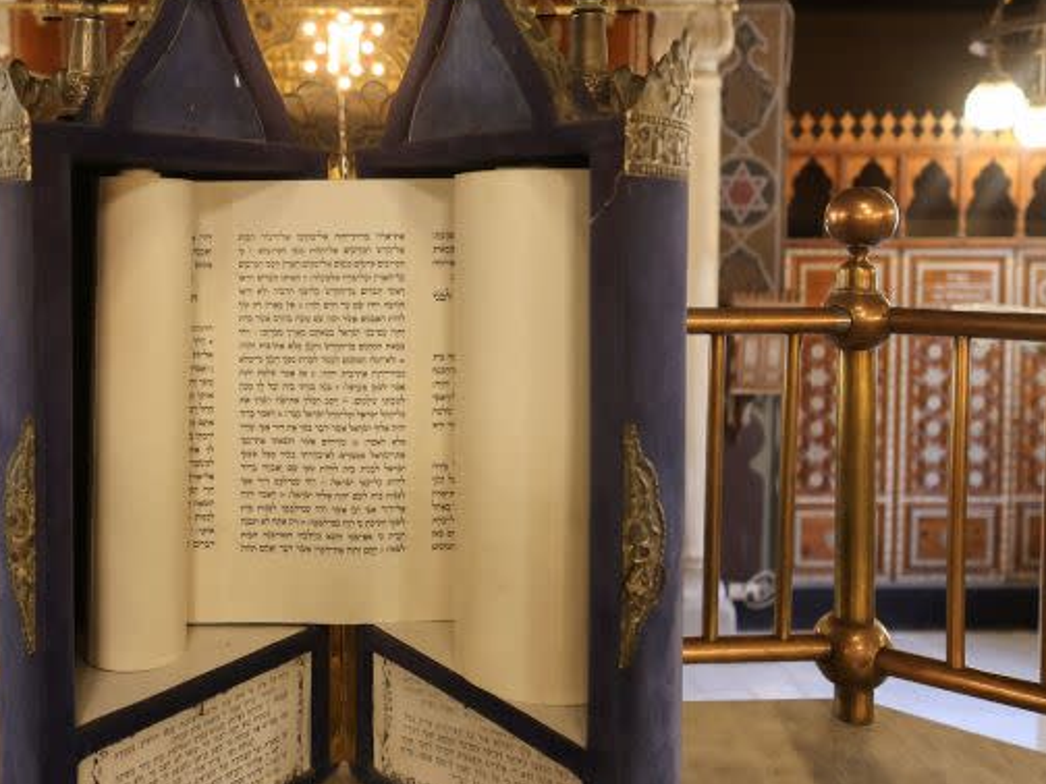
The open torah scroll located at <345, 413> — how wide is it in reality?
From the image, the width of the open torah scroll located at <345, 413> is estimated at 0.45 m.

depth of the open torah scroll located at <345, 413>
In this image, the depth of the open torah scroll located at <345, 413> is roughly 1.45 m.

